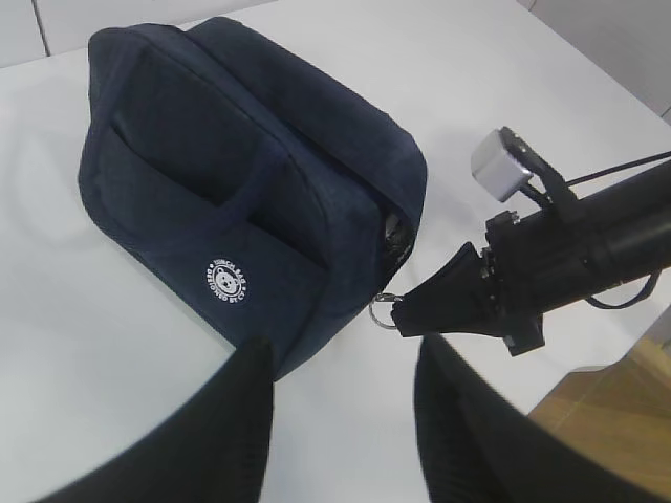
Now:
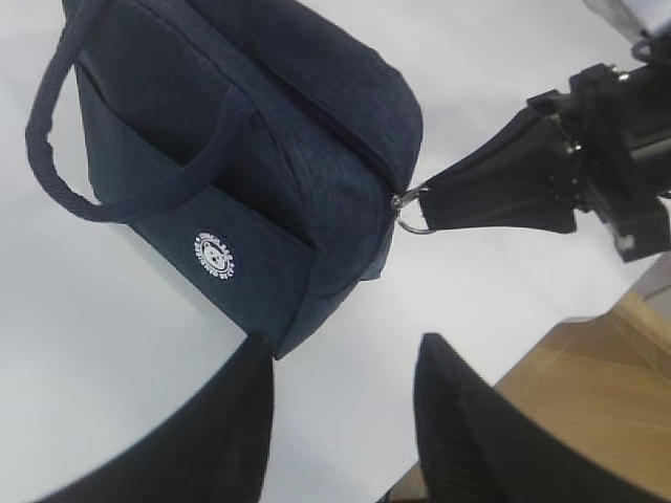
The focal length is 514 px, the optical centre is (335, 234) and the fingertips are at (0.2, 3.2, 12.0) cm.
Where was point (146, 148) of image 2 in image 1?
[170, 186]
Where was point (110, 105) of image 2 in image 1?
[134, 148]
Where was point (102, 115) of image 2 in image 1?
[122, 157]
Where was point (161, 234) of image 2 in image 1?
[171, 261]
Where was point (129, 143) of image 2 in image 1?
[151, 181]
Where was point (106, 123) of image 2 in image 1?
[127, 164]
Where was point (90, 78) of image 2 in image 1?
[113, 123]
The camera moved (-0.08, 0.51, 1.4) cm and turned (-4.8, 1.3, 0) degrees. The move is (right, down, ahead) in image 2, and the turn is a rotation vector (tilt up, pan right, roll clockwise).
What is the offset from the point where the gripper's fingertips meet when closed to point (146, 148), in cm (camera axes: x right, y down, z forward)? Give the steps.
In image 1: (170, 186)
Lens distortion: small
Without the rotation = (170, 186) rotated by (4.8, -1.3, 0) degrees = (155, 142)
Disparity in x = 155 - 146 = 9 px, too small to triangulate
Depth by eye ≈ 30.4 cm
Right of the camera = (x - centre x) * depth / focal length = (146 - 335) * 30.4 / 514 = -11.2 cm
Down from the camera = (y - centre y) * depth / focal length = (148 - 234) * 30.4 / 514 = -5.1 cm
From the fingertips = (right, down, depth) - fingertips = (-11.2, -5.1, 30.4) - (0.2, 3.2, 12.0) = (-11.4, -8.3, 18.4) cm
Is that point where the fingertips would close? no
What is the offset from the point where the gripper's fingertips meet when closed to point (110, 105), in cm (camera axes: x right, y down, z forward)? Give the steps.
In image 1: (134, 148)
Lens distortion: small
Without the rotation = (134, 148) rotated by (4.8, -1.3, 0) degrees = (117, 102)
Disparity in x = 117 - 110 = 7 px, too small to triangulate
Depth by eye ≈ 30.7 cm
Right of the camera ≈ -13.3 cm
Down from the camera ≈ -7.6 cm
From the fingertips = (right, down, depth) - fingertips = (-13.3, -7.6, 30.7) - (0.2, 3.2, 12.0) = (-13.5, -10.8, 18.7) cm
Is that point where the fingertips would close? no
